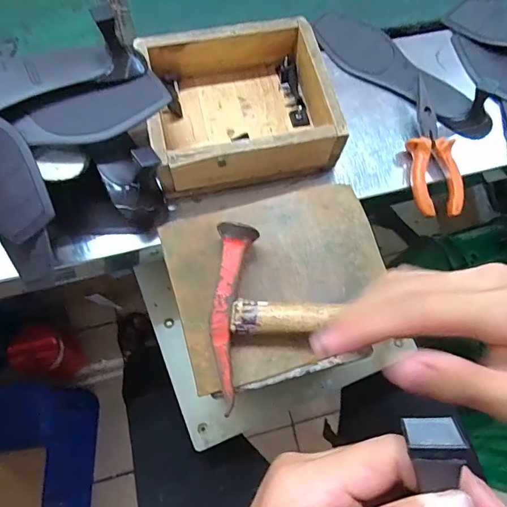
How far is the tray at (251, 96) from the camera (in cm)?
42.4
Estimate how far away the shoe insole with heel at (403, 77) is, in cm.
48.4
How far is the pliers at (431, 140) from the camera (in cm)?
44.7
